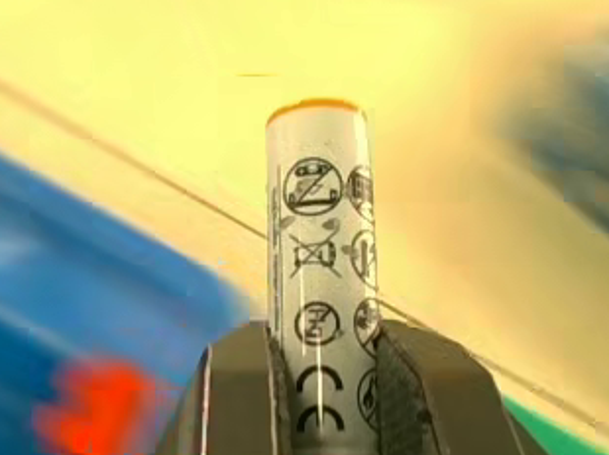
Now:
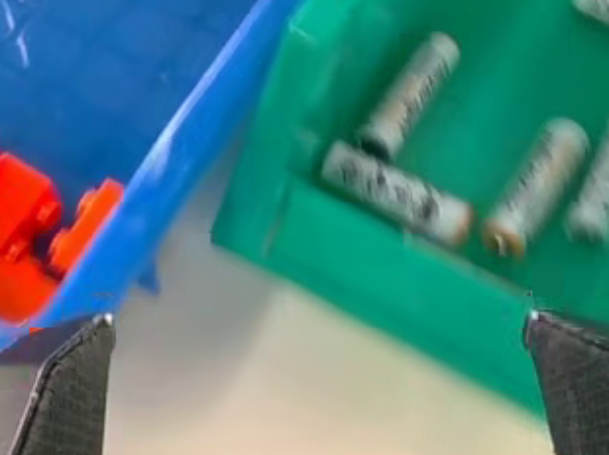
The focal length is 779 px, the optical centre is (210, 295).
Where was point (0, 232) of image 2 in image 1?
out of view
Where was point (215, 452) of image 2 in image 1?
out of view
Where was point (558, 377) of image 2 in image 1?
on the gripper
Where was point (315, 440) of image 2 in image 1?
out of view
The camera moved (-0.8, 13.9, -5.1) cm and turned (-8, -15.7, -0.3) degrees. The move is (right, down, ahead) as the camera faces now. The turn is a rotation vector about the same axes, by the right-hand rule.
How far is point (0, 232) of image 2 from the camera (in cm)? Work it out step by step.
Match in image 1: out of view, so can't triangulate
Depth by eye ≈ 21.7 cm
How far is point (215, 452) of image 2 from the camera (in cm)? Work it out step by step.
Match in image 1: out of view, so can't triangulate
Depth by eye ≈ 22.2 cm
